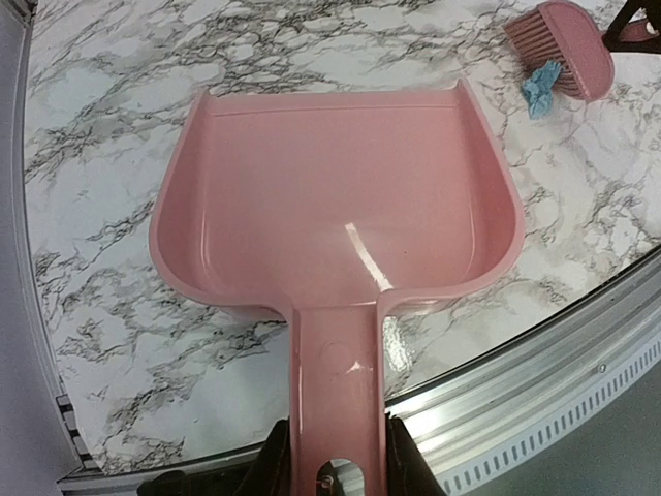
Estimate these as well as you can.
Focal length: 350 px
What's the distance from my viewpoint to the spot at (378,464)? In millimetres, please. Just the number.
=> 81
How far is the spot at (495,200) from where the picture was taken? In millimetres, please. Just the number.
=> 130
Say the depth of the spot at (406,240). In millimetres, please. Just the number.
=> 144
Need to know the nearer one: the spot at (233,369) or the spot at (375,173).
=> spot at (375,173)
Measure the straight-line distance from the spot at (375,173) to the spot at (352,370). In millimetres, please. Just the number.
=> 94
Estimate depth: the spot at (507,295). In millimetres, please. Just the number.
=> 297
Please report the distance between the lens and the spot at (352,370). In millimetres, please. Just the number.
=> 91
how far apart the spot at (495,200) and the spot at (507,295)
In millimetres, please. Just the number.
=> 201
